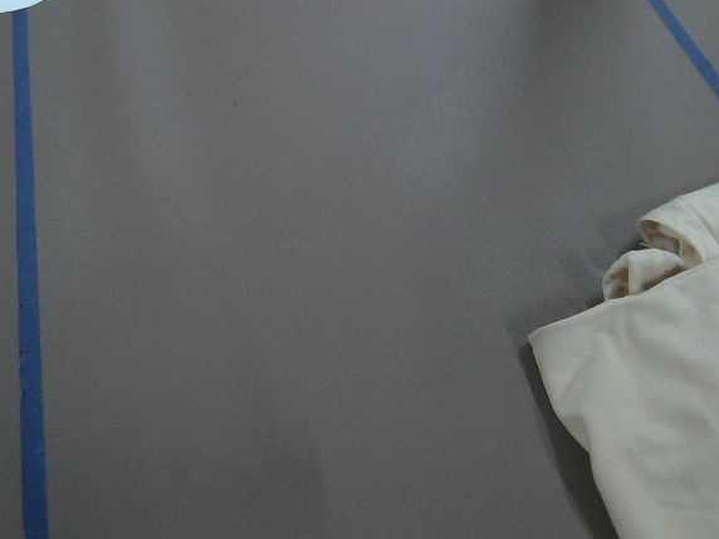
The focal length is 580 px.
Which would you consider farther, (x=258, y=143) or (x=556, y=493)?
(x=258, y=143)

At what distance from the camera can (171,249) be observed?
11.66 inches

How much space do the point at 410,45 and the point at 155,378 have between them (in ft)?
0.801

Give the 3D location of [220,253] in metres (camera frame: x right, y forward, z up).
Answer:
(-0.071, 0.296, 0.008)

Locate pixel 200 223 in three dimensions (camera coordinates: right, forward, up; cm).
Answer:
(-8.3, 30.3, 2.4)

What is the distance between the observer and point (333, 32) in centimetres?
36.4

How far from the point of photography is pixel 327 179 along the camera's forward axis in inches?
12.44

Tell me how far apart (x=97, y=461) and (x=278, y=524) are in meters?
0.083

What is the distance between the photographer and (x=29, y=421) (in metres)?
0.258

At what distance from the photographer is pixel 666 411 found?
264mm

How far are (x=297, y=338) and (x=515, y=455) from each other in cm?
11.0

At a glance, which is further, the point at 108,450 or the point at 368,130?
the point at 368,130

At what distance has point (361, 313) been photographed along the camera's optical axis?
0.926 feet

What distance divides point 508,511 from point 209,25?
0.322 meters

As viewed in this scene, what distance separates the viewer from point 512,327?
11.05 inches

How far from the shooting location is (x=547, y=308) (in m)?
0.285

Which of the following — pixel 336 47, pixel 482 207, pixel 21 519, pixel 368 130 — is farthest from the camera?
pixel 336 47

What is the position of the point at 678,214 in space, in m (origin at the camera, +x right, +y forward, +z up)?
(0.160, 0.298, 0.028)

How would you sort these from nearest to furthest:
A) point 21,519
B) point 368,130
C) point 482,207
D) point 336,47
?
point 21,519 < point 482,207 < point 368,130 < point 336,47

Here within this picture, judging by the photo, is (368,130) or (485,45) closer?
(368,130)

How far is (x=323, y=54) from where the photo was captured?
0.356 meters

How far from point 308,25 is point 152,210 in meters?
0.157

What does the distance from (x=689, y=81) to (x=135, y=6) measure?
1.135ft
